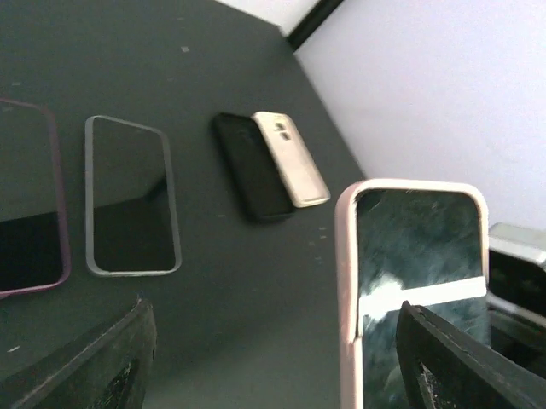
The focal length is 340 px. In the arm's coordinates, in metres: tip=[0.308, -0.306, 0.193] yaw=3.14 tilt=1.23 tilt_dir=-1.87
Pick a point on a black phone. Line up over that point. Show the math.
Black phone: pixel (243, 170)
Going straight down, the gripper lands at: (88, 401)
Error right in the image ≈ 0.089 m
Error up in the image ≈ 0.251 m
Image right, in the arm's axes = (cos(yaw), sin(yaw)) = (cos(3.14), sin(3.14)) = (-1.000, 0.002)
Image up, in the arm's axes = (-sin(yaw), cos(yaw)) = (-0.002, -1.000)
Move = error right × image right + error up × image up = 0.089 × (-1.000, 0.002) + 0.251 × (-0.002, -1.000) = (-0.090, -0.251) m
Goal = tip + move = (0.308, -0.306) + (-0.090, -0.251) = (0.218, -0.557) m
Distance to move = √((-0.090)² + (-0.251)²) = 0.267 m
Lined up already (within 0.02 m)? 0.267 ≥ 0.02, so no
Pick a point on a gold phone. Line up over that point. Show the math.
Gold phone: pixel (291, 160)
Going straight down, the gripper lands at: (88, 401)
Error right in the image ≈ 0.165 m
Error up in the image ≈ 0.320 m
Image right, in the arm's axes = (cos(yaw), sin(yaw)) = (cos(3.14), sin(3.14)) = (-1.000, 0.002)
Image up, in the arm's axes = (-sin(yaw), cos(yaw)) = (-0.002, -1.000)
Move = error right × image right + error up × image up = 0.165 × (-1.000, 0.002) + 0.320 × (-0.002, -1.000) = (-0.166, -0.320) m
Goal = tip + move = (0.308, -0.306) + (-0.166, -0.320) = (0.142, -0.626) m
Distance to move = √((-0.166)² + (-0.320)²) = 0.360 m
Lined up already (within 0.02 m)? 0.360 ≥ 0.02, so no
